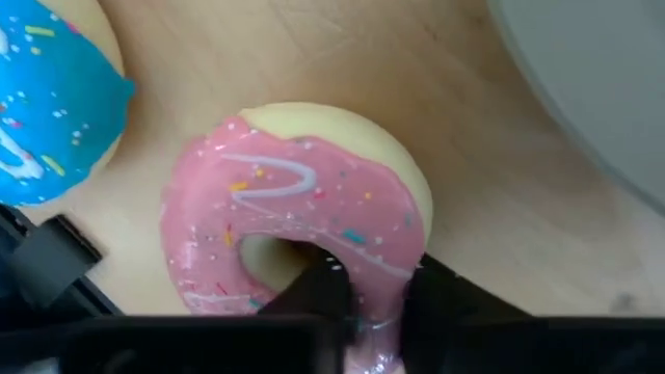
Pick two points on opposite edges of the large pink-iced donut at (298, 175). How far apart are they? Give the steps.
Actual size: about 6.6 cm
Edges: (165, 199), (419, 258)
Apparent size = sqrt((419 - 165)^2 + (258 - 199)^2) = 261 px
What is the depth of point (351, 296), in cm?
8.3
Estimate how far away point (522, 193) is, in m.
0.087
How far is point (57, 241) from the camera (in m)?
0.128
